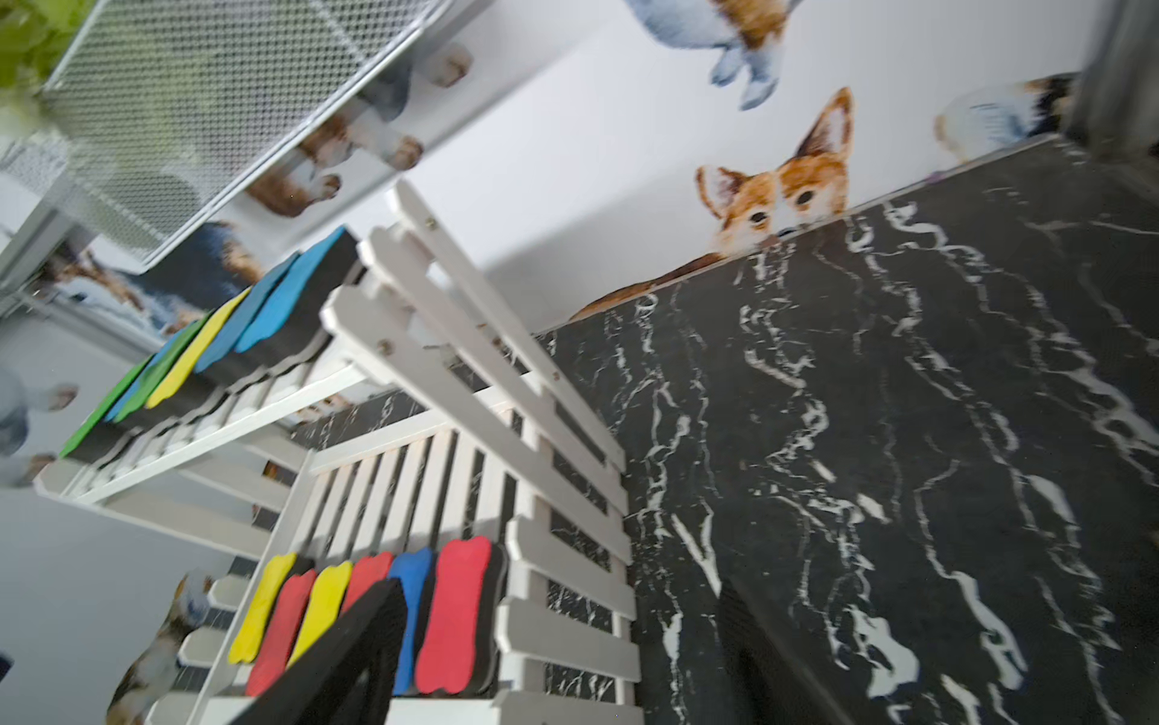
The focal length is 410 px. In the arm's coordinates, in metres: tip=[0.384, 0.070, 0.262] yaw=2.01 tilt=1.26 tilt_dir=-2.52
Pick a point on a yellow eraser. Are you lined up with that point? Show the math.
Yellow eraser: at (243, 650)
Spot straight below the gripper: (759, 710)
Offset right in the picture: about -0.323 m
Offset up in the picture: about 0.030 m
Picture right, in the arm's axes = (cos(yaw), sin(yaw)) = (cos(2.01), sin(2.01)) = (-0.425, 0.905)
Picture up, in the arm's axes = (-sin(yaw), cos(yaw)) = (-0.905, -0.425)
Move = offset right * picture right + offset up * picture up = -0.323 * (-0.425, 0.905) + 0.030 * (-0.905, -0.425) = (0.110, -0.305) m
New position = tip + move = (0.384, 0.070) + (0.110, -0.305) = (0.494, -0.235) m
Distance to move = sqrt(0.110^2 + (-0.305)^2) = 0.324 m
Lined up (within 0.02 m)? 0.324 >= 0.02, so no
